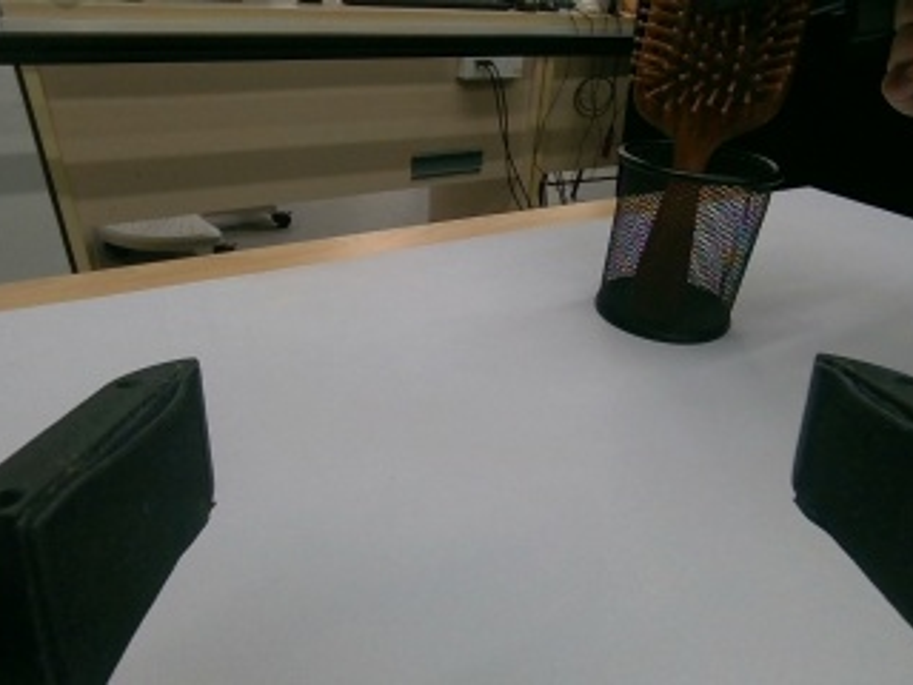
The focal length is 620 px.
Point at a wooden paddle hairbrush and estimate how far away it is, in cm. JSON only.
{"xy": [714, 52], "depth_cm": 32.7}
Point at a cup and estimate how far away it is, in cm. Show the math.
Pixel: (691, 215)
Edge pixels: (673, 340), (698, 176)
Apparent size = sqrt((698 - 673)^2 + (340 - 176)^2) = 166 px
Real size: about 9.4 cm
Distance = focal length * real size / apparent size = 620 * 9.4 / 166 = 35.1 cm
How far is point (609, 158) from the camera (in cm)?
180.9
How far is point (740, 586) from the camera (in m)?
0.214
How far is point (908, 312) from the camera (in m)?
0.410
